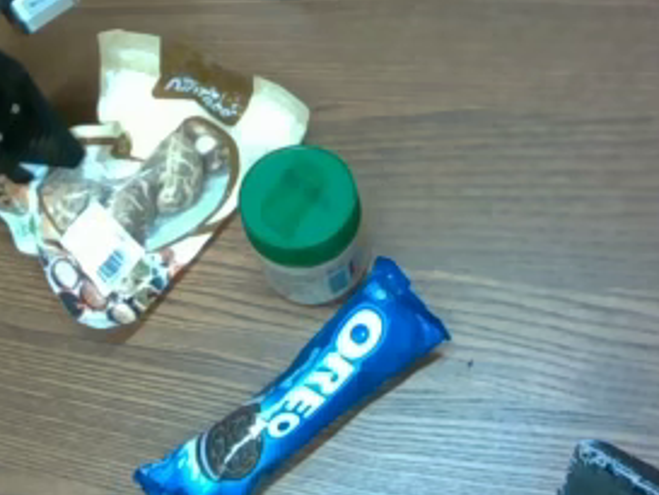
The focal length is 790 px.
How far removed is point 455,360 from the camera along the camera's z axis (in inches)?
18.58

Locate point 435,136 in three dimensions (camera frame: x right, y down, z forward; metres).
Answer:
(0.068, -0.074, 0.537)

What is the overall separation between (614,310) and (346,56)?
0.804ft

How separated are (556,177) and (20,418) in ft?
1.208

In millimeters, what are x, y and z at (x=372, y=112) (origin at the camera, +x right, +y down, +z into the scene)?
(28, -94, 551)

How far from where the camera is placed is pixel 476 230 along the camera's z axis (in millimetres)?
505

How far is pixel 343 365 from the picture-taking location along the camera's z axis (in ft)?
1.428

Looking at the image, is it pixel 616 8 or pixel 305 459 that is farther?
pixel 616 8

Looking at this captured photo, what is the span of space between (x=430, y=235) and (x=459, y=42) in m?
0.153

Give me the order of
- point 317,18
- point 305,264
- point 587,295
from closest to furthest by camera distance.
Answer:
1. point 305,264
2. point 587,295
3. point 317,18

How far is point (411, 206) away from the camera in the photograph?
1.696 feet

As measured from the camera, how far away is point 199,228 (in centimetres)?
52.1

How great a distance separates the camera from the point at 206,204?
1.727ft

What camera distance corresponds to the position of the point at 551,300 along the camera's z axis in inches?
18.95

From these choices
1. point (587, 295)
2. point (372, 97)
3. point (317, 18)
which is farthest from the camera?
point (317, 18)

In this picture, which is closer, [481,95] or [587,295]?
[587,295]

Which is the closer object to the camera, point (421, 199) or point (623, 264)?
point (623, 264)

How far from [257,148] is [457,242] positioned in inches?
5.79

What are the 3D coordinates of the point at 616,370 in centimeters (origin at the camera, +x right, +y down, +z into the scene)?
(15.0, 6.5, 46.1)

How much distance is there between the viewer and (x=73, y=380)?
48.8 cm

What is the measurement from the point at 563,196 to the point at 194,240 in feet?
0.757

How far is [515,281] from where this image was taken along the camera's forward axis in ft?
1.602

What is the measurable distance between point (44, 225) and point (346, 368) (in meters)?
0.220
